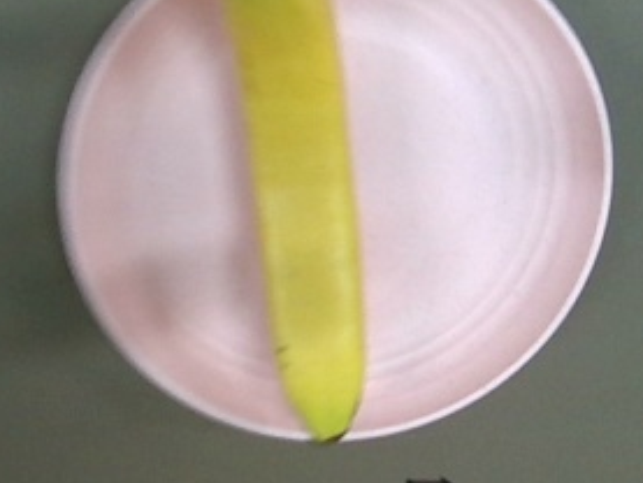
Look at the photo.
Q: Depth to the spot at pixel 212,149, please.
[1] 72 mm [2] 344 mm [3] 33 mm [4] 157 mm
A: [2]
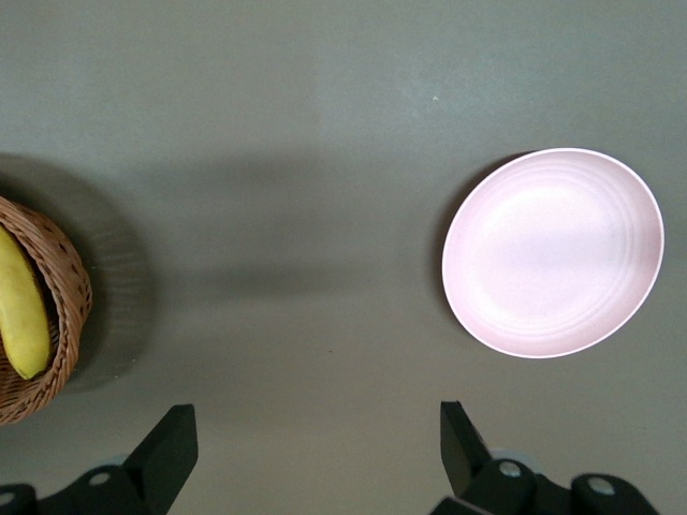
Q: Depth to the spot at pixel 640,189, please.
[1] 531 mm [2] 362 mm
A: [2]
